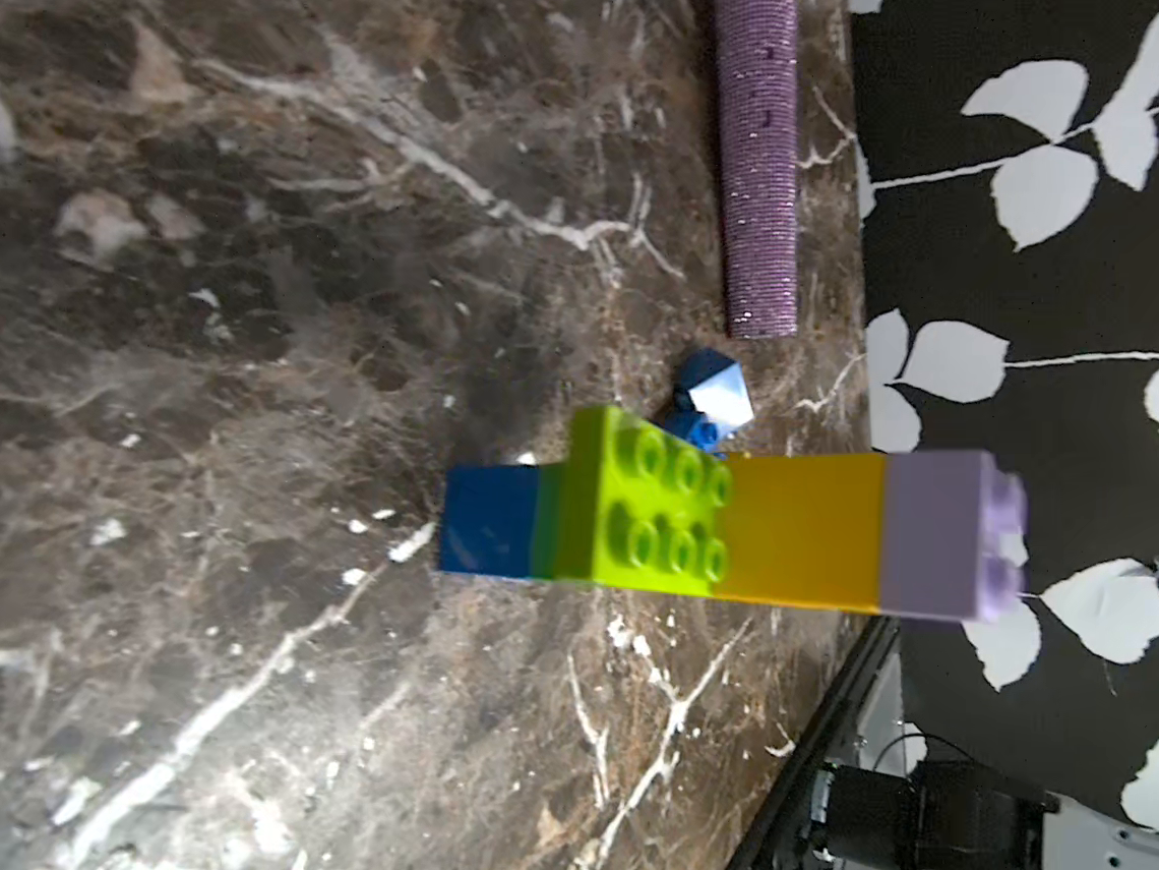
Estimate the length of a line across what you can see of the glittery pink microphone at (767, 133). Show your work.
True span ≈ 3.9 cm
Edges: (720, 135), (795, 133)
Span in pixels = √((795 − 720)² + (135 − 133)²) = 75 px
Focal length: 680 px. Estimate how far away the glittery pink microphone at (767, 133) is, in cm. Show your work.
Depth = focal length × true span / span in pixels = 680 × 3.9 / 75 = 35.4 cm
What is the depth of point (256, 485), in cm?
17.0
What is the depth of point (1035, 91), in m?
0.591
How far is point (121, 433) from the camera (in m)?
0.145
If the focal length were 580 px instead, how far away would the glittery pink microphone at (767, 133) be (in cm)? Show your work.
Depth = focal length × true span / span in pixels = 580 × 3.9 / 75 = 30.2 cm
